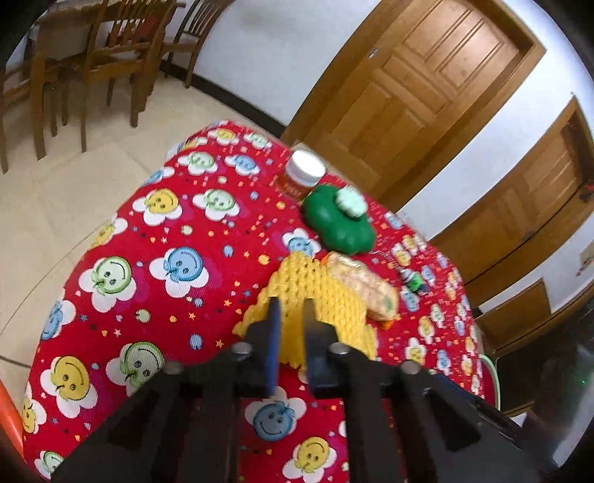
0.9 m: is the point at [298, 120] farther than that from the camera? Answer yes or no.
Yes.

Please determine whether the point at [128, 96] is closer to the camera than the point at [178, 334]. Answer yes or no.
No.

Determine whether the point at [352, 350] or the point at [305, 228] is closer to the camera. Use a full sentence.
Between the point at [305, 228] and the point at [352, 350], the nearer to the camera turns out to be the point at [352, 350].

